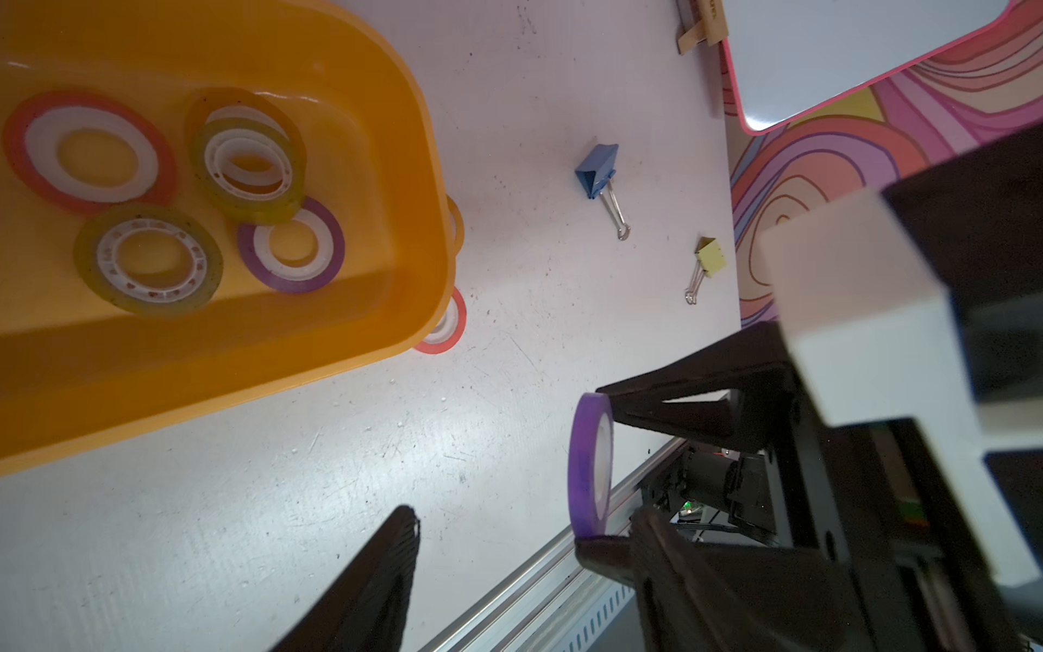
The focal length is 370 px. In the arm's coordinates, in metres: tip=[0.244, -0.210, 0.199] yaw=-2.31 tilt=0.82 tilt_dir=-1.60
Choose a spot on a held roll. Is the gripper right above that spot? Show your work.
Held roll: pixel (590, 462)
Spot straight below the gripper: (343, 411)
Error right in the picture ≈ 0.053 m
Error up in the picture ≈ 0.000 m
Picture right, in the arm's axes = (cos(yaw), sin(yaw)) = (cos(-2.31), sin(-2.31)) = (-0.674, -0.739)
Picture up, in the arm's axes = (-sin(yaw), cos(yaw)) = (0.739, -0.674)
Move = error right · picture right + error up · picture up = 0.053 · (-0.674, -0.739) + 0.000 · (0.739, -0.674) = (-0.036, -0.039) m
Target = tip + move = (0.244, -0.210) + (-0.036, -0.039) = (0.208, -0.249) m
Distance to move = √((-0.036)² + (-0.039)²) = 0.053 m
Lined up (within 0.02 m)? 0.053 ≥ 0.02, so no
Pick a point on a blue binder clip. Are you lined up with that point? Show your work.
Blue binder clip: pixel (598, 171)
Spot straight below the gripper: (343, 411)
Error right in the picture ≈ 0.228 m
Error up in the picture ≈ 0.200 m
Picture right, in the arm's axes = (cos(yaw), sin(yaw)) = (cos(-2.31), sin(-2.31)) = (-0.674, -0.739)
Picture up, in the arm's axes = (-sin(yaw), cos(yaw)) = (0.739, -0.674)
Move = error right · picture right + error up · picture up = 0.228 · (-0.674, -0.739) + 0.200 · (0.739, -0.674) = (-0.006, -0.303) m
Target = tip + move = (0.244, -0.210) + (-0.006, -0.303) = (0.238, -0.513) m
Distance to move = √((-0.006)² + (-0.303)²) = 0.303 m
Lined up (within 0.02 m)? 0.303 ≥ 0.02, so no
